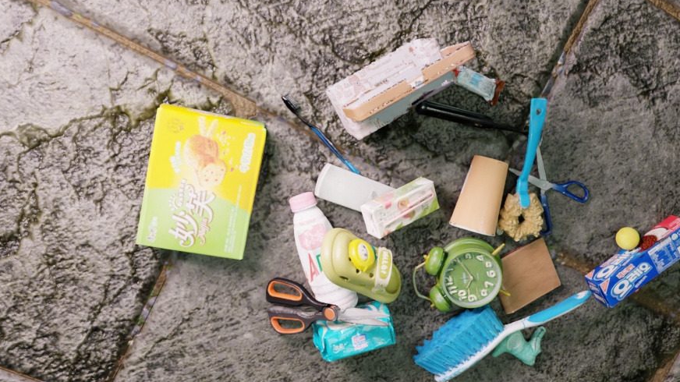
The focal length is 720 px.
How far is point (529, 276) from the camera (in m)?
1.249
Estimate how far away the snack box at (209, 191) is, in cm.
107.2
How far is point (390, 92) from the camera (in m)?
0.976
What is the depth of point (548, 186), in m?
1.225
